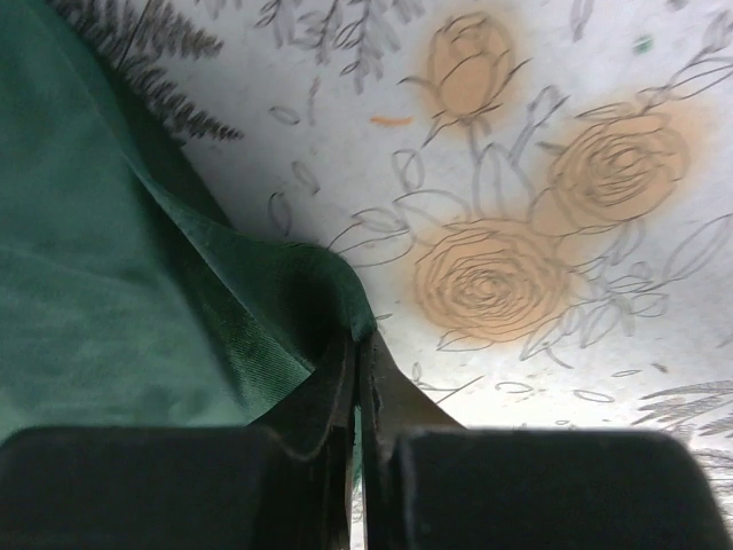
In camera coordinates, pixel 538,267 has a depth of 4.9in.
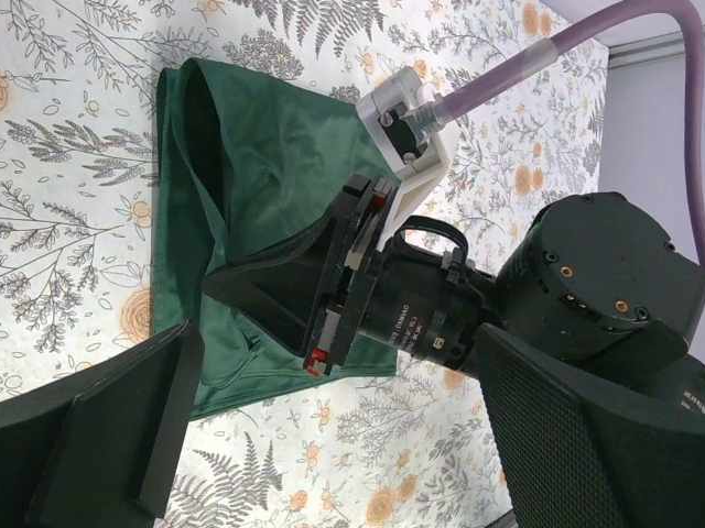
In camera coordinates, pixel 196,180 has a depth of 12.4in.
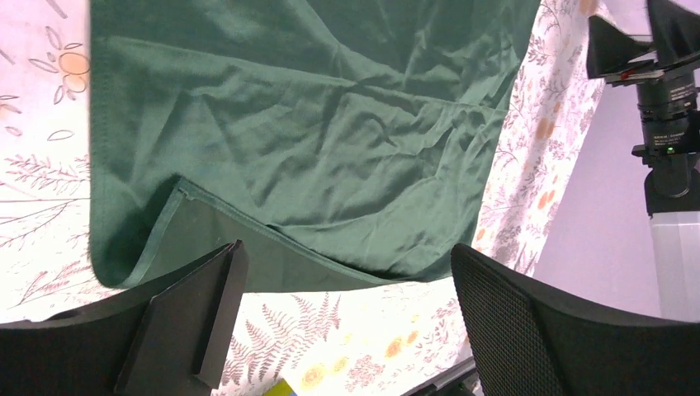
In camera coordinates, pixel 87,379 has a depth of 2.4in.
